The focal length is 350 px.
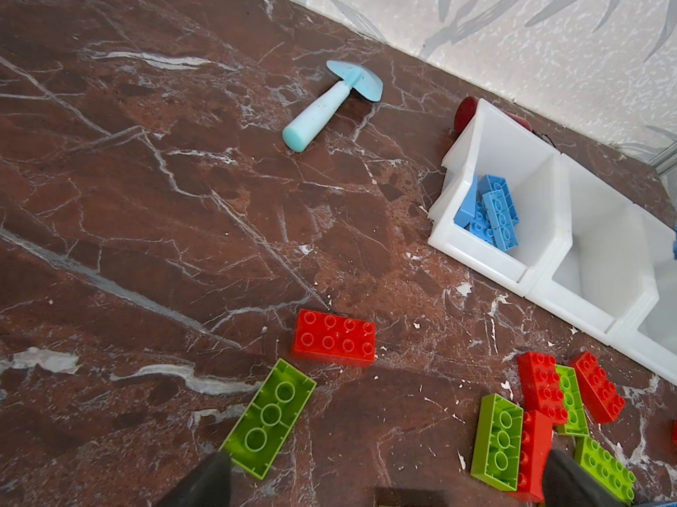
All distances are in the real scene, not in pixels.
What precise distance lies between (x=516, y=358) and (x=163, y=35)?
47.8cm

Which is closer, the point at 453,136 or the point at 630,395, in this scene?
the point at 630,395

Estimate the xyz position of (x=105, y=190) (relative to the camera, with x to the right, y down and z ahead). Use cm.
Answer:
(-17.5, -4.4, 29.9)

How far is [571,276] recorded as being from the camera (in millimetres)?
421

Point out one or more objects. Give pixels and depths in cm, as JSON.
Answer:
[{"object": "green brick", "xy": [269, 419], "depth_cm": 23.5}, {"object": "red brick", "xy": [334, 336], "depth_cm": 27.3}]

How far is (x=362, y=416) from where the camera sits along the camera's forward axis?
269 millimetres

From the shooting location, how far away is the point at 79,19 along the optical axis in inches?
14.66

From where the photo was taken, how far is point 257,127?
37.8 centimetres

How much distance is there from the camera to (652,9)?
504mm

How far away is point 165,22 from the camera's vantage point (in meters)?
0.407

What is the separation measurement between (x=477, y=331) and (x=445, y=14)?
461 mm

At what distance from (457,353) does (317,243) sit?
16.5 centimetres

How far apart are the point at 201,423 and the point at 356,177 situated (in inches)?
10.22

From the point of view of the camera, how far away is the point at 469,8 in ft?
1.734

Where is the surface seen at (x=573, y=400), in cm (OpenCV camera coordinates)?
(24.3, 14.3, 32.4)

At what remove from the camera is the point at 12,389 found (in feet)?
0.737

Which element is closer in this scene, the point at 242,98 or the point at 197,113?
the point at 197,113

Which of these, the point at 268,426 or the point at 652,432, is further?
the point at 652,432
